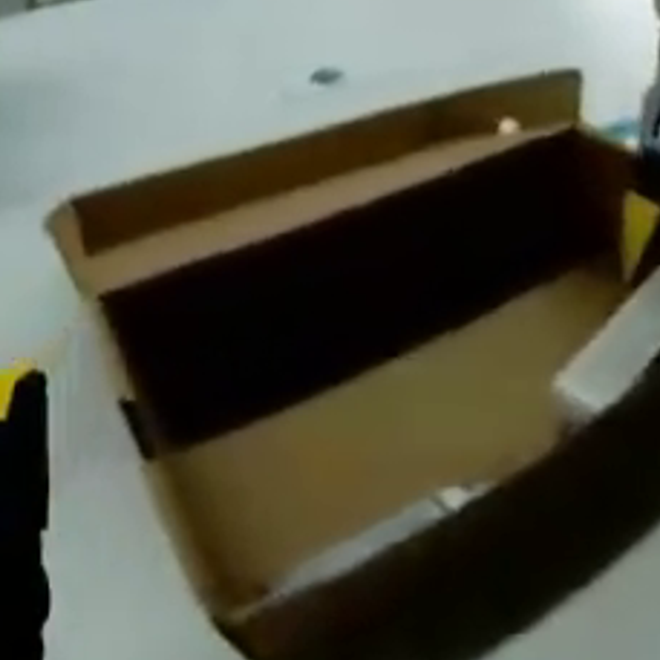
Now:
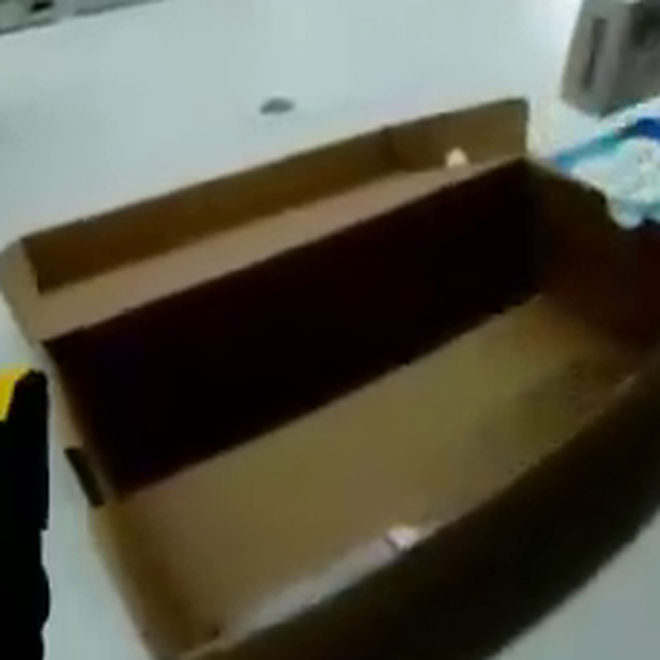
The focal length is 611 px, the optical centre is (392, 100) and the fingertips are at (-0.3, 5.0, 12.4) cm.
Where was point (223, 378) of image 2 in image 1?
[275, 337]
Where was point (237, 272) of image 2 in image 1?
[288, 233]
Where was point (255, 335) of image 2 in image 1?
[308, 294]
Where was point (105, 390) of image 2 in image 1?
[155, 346]
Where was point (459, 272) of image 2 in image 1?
[512, 236]
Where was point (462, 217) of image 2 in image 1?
[514, 183]
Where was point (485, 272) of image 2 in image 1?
[537, 237]
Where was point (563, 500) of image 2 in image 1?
[611, 463]
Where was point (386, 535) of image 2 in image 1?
[435, 496]
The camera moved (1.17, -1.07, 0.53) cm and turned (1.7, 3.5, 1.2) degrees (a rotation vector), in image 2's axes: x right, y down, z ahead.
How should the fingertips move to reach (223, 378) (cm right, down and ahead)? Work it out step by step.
Match in image 1: (275, 337)
Lens distortion: too large to triangulate
Depth by eye ≈ 27.5 cm
Right of the camera ≈ -8.5 cm
Down from the camera ≈ 13.9 cm
Offset = (right, down, depth) - fingertips = (-8.5, 13.9, 27.5) - (-0.3, 5.0, 12.4) = (-8.2, 8.9, 15.1) cm
Between the fingers? no
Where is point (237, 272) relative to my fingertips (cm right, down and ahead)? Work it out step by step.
Match in image 1: (288, 233)
Lens distortion: too large to triangulate
Depth by eye ≈ 27.0 cm
Right of the camera ≈ -7.2 cm
Down from the camera ≈ 8.0 cm
Offset = (right, down, depth) - fingertips = (-7.2, 8.0, 27.0) - (-0.3, 5.0, 12.4) = (-6.9, 3.0, 14.6) cm
Between the fingers? no
